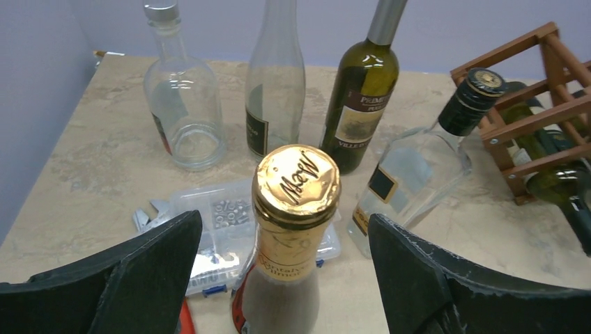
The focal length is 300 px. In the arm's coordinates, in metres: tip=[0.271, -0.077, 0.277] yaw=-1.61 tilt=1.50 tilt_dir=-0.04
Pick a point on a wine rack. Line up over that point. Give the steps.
Wine rack: at (569, 107)
Going straight down, the gripper lands at: (284, 217)
Error right in the image ≈ 0.301 m
Error up in the image ≈ 0.175 m
Image right, in the arm's axes = (cos(yaw), sin(yaw)) = (cos(-1.61), sin(-1.61)) = (-0.039, -0.999)
Image up, in the arm's axes = (-sin(yaw), cos(yaw)) = (0.999, -0.039)
Move = error right × image right + error up × image up = 0.301 × (-0.039, -0.999) + 0.175 × (0.999, -0.039) = (0.163, -0.308) m
Target = tip + move = (0.271, -0.077) + (0.163, -0.308) = (0.434, -0.385) m
Distance to move = √(0.163² + (-0.308)²) = 0.348 m
Lined up before the move (within 0.02 m)? 0.348 ≥ 0.02, so no
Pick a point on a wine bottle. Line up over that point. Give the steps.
Wine bottle: at (424, 165)
Going straight down, the gripper lands at: (284, 217)
Error right in the image ≈ 0.125 m
Error up in the image ≈ 0.095 m
Image right, in the arm's axes = (cos(yaw), sin(yaw)) = (cos(-1.61), sin(-1.61)) = (-0.039, -0.999)
Image up, in the arm's axes = (-sin(yaw), cos(yaw)) = (0.999, -0.039)
Move = error right × image right + error up × image up = 0.125 × (-0.039, -0.999) + 0.095 × (0.999, -0.039) = (0.090, -0.129) m
Target = tip + move = (0.271, -0.077) + (0.090, -0.129) = (0.361, -0.206) m
Distance to move = √(0.090² + (-0.129)²) = 0.157 m
Lined up before the move (within 0.02 m)? 0.157 ≥ 0.02, so no
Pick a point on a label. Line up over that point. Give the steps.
Label: at (364, 107)
Going straight down, the gripper lands at: (284, 217)
Error right in the image ≈ 0.099 m
Error up in the image ≈ 0.217 m
Image right, in the arm's axes = (cos(yaw), sin(yaw)) = (cos(-1.61), sin(-1.61)) = (-0.039, -0.999)
Image up, in the arm's axes = (-sin(yaw), cos(yaw)) = (0.999, -0.039)
Move = error right × image right + error up × image up = 0.099 × (-0.039, -0.999) + 0.217 × (0.999, -0.039) = (0.213, -0.107) m
Target = tip + move = (0.271, -0.077) + (0.213, -0.107) = (0.484, -0.184) m
Distance to move = √(0.213² + (-0.107)²) = 0.238 m
Lined up before the move (within 0.02 m)? 0.238 ≥ 0.02, so no
